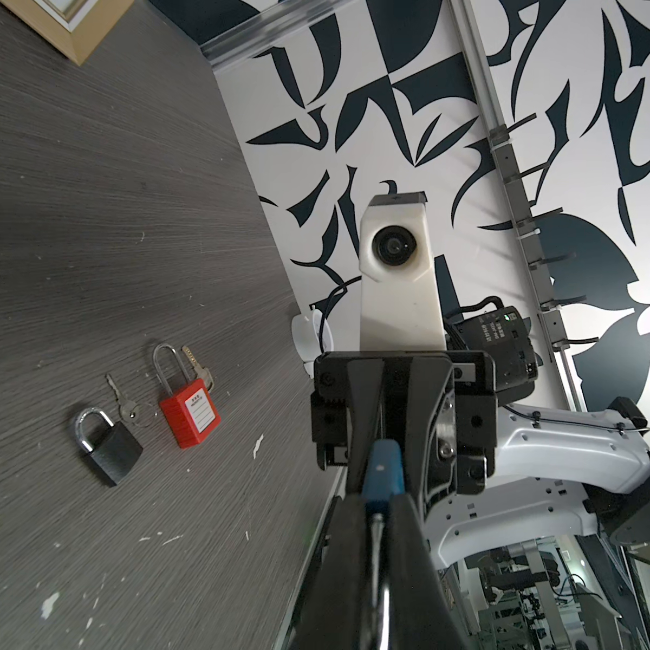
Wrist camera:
<question>how long is the thing, the black padlock at x=116, y=452</question>
<answer>About 0.050 meters.</answer>
